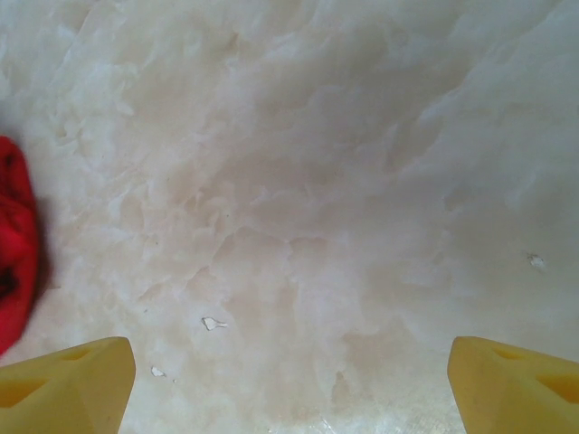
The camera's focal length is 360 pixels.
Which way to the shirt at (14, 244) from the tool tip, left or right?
left

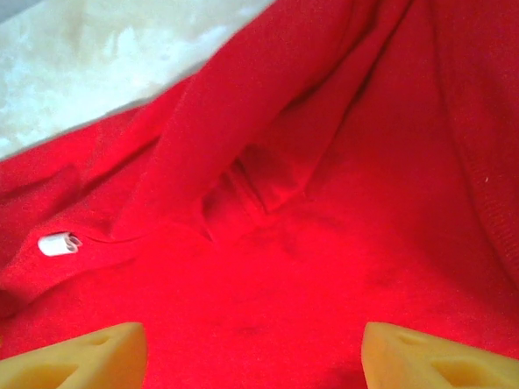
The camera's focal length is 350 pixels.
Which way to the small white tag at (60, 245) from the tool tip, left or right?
left

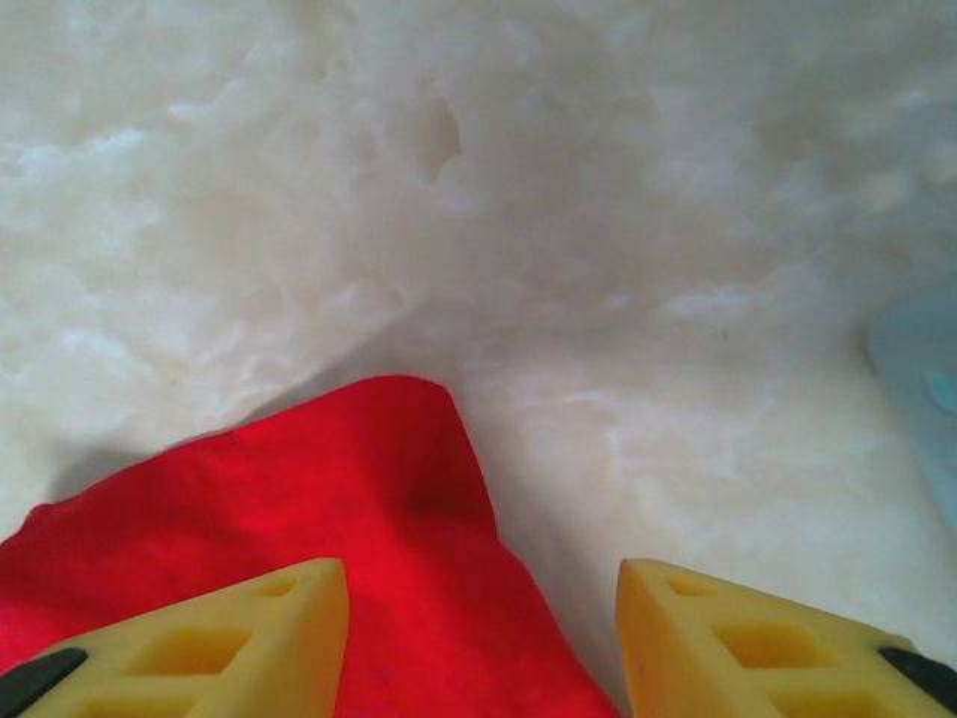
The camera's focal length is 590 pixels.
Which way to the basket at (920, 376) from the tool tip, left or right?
right

